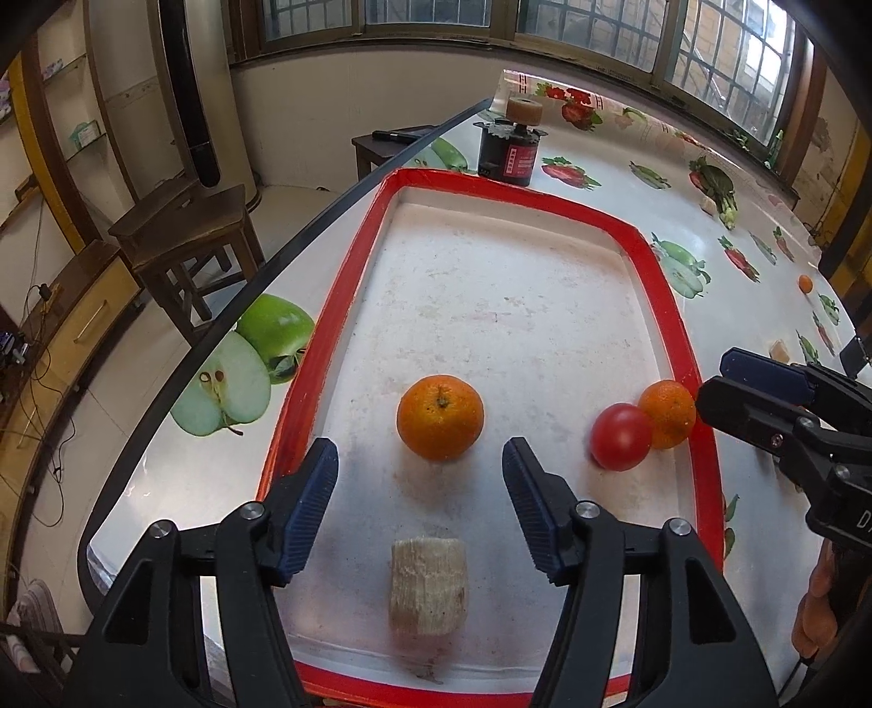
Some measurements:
Suppose a caption reads 'the red tomato at 622,431 appears on the right side of the small orange fruit at 440,414'. Is the caption in error?
no
Listing the red tomato at 622,431 and the small orange fruit at 440,414 by position from left to right, someone accidentally reversed the order. Which ended up last, the red tomato at 622,431 or the small orange fruit at 440,414?
the small orange fruit
